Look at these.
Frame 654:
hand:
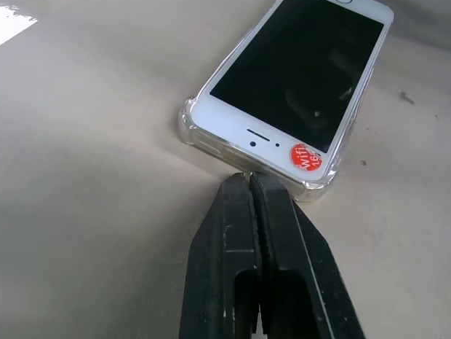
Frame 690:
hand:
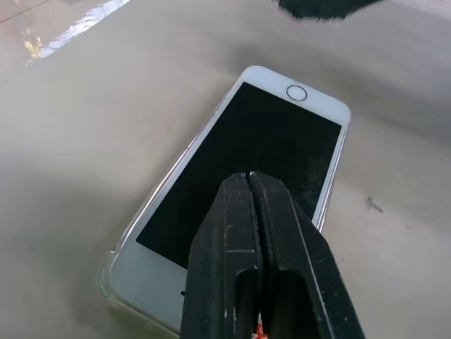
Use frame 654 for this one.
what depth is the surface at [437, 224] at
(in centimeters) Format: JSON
{"value_cm": 10.7}
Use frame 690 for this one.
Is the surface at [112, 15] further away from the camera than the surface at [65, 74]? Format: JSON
{"value": true}
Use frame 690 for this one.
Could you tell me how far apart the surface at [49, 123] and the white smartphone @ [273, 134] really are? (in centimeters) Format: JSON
{"value_cm": 9.1}
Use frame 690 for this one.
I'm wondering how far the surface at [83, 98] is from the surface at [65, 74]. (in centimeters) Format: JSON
{"value_cm": 1.8}
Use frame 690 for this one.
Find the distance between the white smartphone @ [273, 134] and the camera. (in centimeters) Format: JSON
{"value_cm": 12.3}
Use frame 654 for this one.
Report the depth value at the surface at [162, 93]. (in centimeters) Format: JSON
{"value_cm": 11.5}
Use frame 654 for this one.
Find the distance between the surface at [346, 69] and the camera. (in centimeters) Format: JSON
{"value_cm": 12.7}
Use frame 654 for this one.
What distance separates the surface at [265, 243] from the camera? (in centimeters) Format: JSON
{"value_cm": 6.2}
